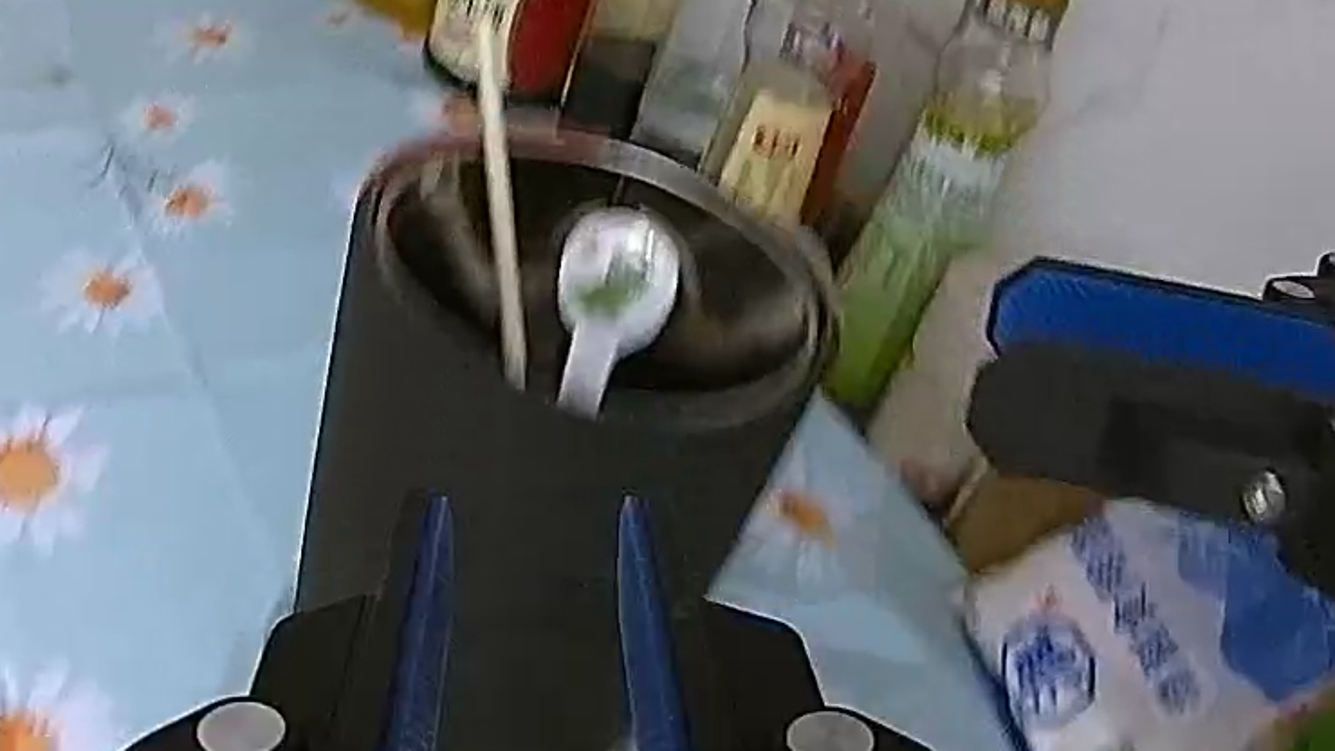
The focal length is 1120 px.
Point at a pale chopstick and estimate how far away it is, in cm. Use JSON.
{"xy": [502, 217], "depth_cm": 26.5}
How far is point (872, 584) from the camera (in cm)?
39.5
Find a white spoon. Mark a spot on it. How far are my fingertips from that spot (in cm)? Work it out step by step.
Where the fingertips would meet: at (541, 540), depth ≈ 13.1 cm
White spoon: at (619, 289), depth ≈ 28.9 cm
Ahead = object depth - fingertip depth = 28.9 - 13.1 = 15.8 cm
Right of the fingertips ≈ 2.0 cm
Down from the fingertips ≈ -2.4 cm
Total distance = √(ahead² + right² + down²) = √(15.8² + 2.0² + (-2.4)²) = 16.1 cm
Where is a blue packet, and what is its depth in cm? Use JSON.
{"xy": [1133, 650], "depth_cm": 33.3}
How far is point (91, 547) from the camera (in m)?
0.328
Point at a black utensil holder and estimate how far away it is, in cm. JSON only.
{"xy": [556, 470], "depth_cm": 20.3}
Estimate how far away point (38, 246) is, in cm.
43.9
